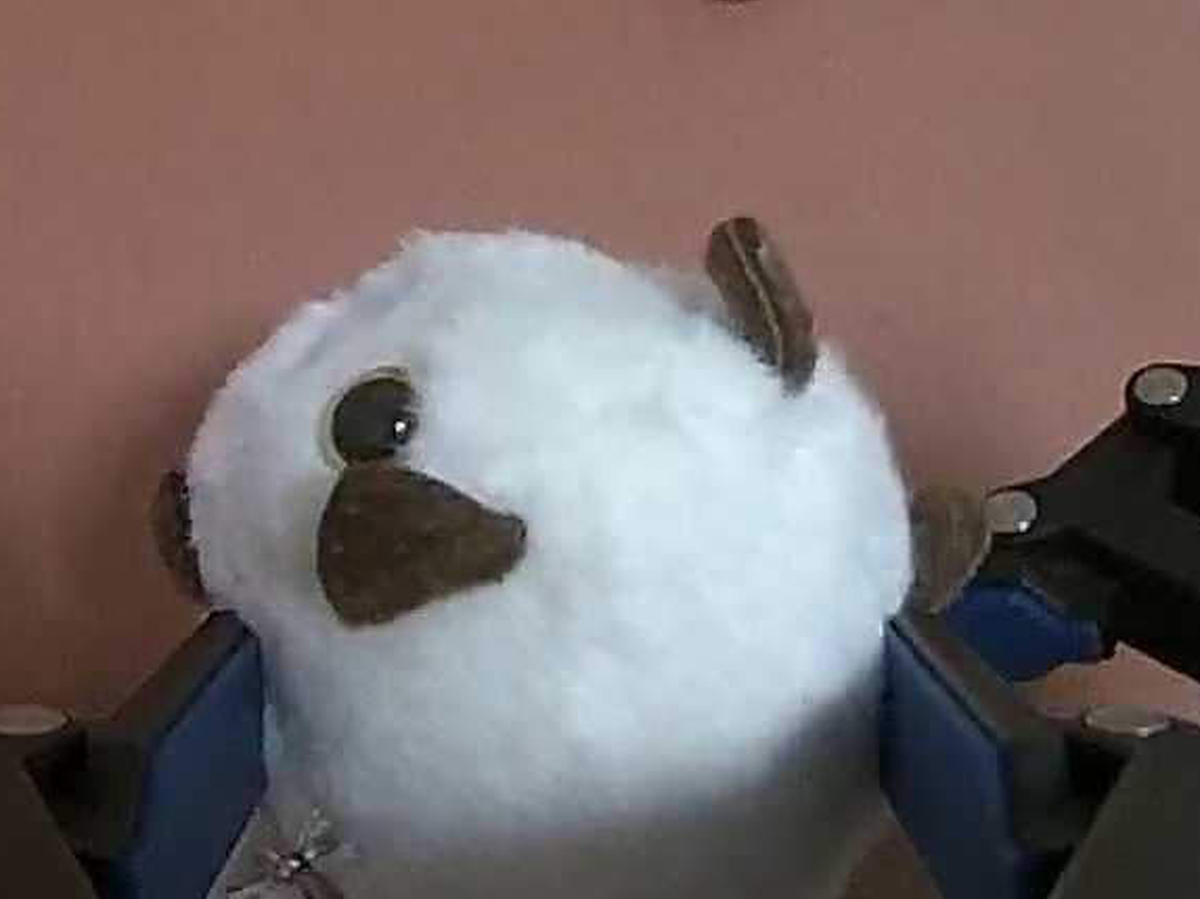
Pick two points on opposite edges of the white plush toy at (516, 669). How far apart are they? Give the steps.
True size ≈ 7.3 cm
Endpoints: (291, 843), (866, 400)
Size in the image = √((866 − 291)² + (843 − 400)²) = 726 px
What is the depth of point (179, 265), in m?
0.26
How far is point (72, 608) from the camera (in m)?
0.22
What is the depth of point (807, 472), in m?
0.14
